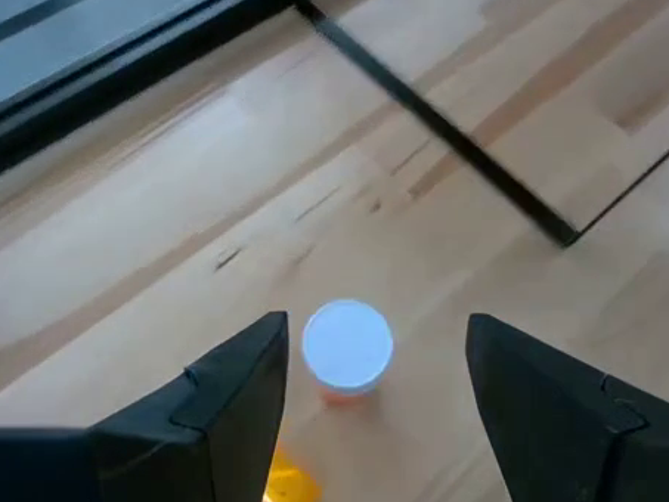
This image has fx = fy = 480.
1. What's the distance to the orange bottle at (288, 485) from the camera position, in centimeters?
16.8cm
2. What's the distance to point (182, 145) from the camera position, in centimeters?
23.5cm
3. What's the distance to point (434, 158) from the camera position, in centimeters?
23.2cm
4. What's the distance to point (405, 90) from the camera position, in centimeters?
24.9cm
